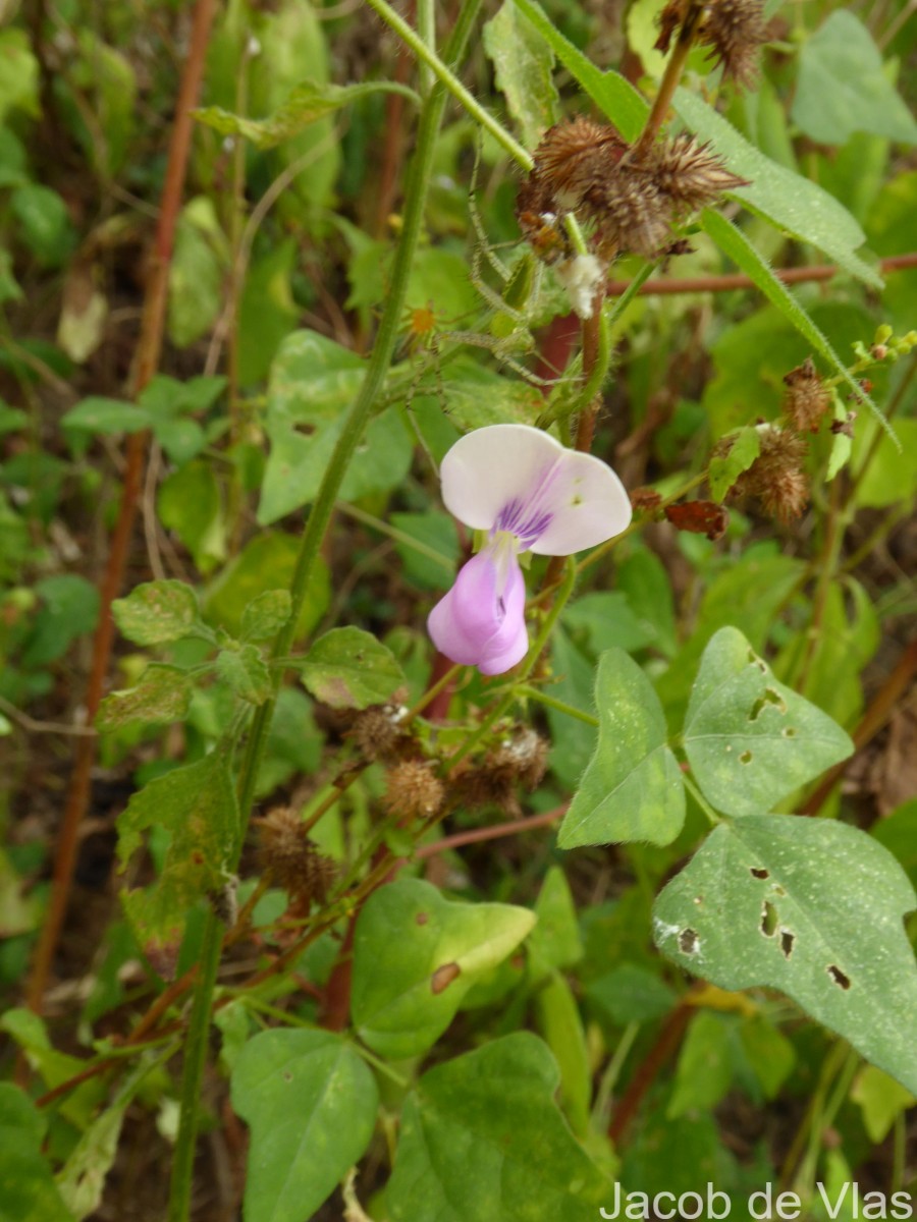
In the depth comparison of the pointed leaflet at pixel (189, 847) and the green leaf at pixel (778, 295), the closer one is the green leaf.
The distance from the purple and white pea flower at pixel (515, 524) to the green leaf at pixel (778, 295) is 6 cm.
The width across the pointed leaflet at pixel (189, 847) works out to 2 cm.
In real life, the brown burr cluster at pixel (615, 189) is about 4 cm long.
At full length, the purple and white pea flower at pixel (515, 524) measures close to 4 cm.
